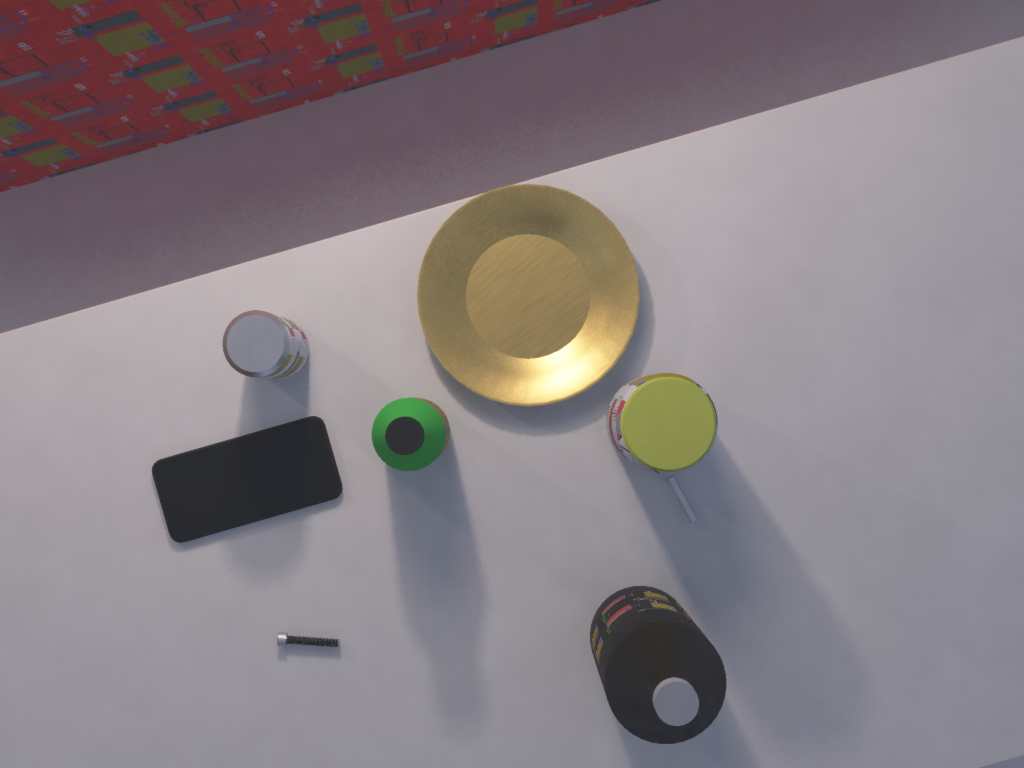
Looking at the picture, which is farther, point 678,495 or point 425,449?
point 678,495

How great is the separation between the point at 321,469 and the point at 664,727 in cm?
41.2

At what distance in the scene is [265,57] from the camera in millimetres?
1916

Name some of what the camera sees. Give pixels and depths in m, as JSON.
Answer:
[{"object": "bolt", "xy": [305, 640], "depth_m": 1.402}, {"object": "phone", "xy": [247, 479], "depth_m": 1.404}]

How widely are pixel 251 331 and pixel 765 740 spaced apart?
565mm

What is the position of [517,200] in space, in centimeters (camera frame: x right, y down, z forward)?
(0.5, -15.7, 139.6)

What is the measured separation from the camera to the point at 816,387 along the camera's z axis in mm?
1413

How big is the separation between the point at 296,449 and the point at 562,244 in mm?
290

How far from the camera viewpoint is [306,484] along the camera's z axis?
55.26 inches

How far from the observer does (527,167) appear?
2228mm

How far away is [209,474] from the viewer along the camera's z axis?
55.26 inches

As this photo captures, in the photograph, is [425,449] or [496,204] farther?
[496,204]

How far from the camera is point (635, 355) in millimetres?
1413

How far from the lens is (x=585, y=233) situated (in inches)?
55.15

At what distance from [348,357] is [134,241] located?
912mm

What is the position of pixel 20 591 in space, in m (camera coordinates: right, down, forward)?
(-0.426, 0.180, 1.411)

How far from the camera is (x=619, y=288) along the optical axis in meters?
1.397
